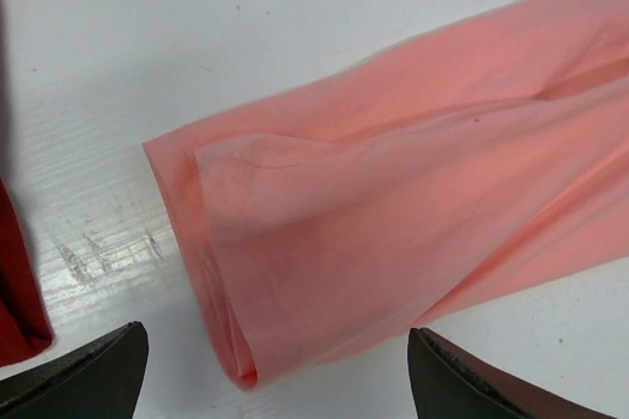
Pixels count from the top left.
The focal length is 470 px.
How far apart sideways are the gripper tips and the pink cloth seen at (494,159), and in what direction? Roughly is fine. It's 11 centimetres to the right.
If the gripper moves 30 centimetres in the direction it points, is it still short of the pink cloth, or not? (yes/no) no
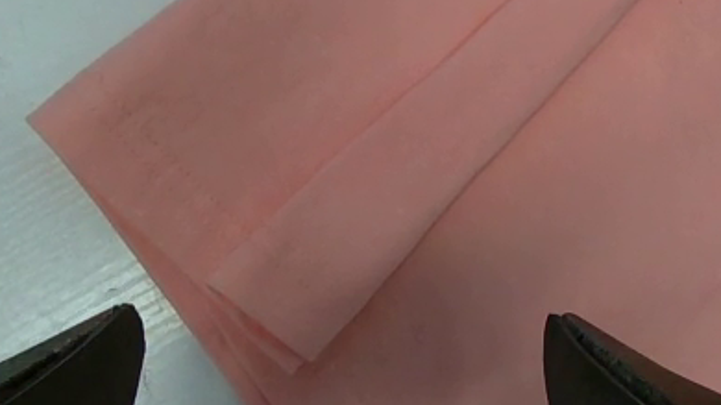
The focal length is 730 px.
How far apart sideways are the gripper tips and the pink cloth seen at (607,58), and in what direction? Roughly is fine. It's 9 centimetres to the right.
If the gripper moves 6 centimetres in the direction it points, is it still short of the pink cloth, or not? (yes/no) yes
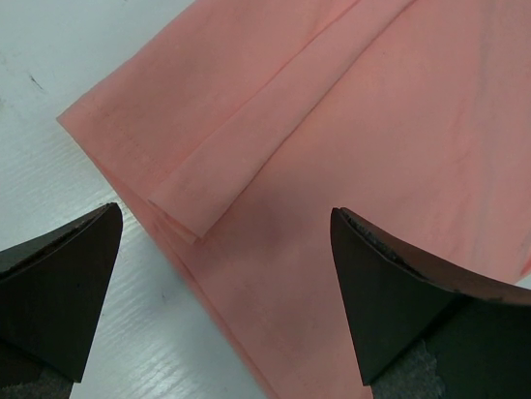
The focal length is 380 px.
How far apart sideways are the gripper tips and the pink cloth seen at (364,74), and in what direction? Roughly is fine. It's 9 centimetres to the right.
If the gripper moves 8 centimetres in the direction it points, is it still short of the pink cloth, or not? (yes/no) yes
